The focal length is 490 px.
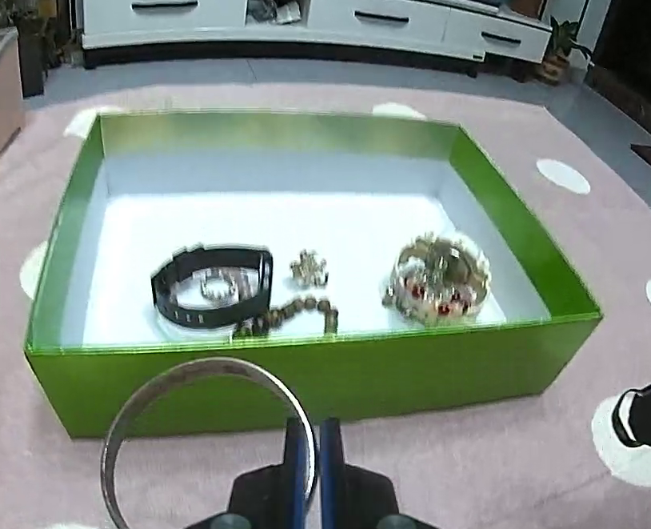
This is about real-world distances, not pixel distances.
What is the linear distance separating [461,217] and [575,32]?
8.596 ft

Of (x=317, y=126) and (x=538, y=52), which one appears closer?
(x=317, y=126)

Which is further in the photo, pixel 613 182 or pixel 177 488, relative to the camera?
pixel 613 182

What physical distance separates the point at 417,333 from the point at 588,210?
367 mm

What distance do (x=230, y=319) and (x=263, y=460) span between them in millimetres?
78

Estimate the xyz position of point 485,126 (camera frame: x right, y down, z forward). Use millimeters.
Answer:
(195, -171, 565)

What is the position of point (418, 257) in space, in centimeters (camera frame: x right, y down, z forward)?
(6.1, -0.5, 32.1)

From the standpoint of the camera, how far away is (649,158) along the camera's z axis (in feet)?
6.198

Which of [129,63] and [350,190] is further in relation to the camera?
[129,63]

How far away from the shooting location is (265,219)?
1.159 feet

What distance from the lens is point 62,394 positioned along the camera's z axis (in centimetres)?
18.0

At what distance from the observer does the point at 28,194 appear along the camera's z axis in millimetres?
341

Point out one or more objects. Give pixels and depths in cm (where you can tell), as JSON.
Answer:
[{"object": "green box", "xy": [309, 375], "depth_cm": 20.4}, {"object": "black watch", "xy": [213, 282], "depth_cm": 29.9}, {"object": "silver bangle", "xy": [149, 414]}]

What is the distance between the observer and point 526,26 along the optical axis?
196.8 cm

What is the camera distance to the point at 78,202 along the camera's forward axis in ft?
0.841

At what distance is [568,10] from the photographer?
2.215m

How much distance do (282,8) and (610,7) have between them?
1976mm

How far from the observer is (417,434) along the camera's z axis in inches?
9.64
